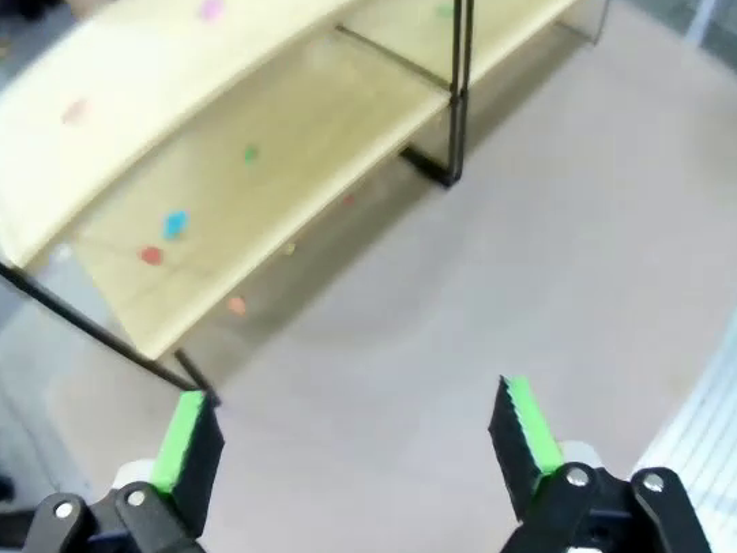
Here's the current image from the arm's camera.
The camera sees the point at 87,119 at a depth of 27.8 cm.
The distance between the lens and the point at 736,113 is 65.0 cm.
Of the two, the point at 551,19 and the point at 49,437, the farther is the point at 49,437.
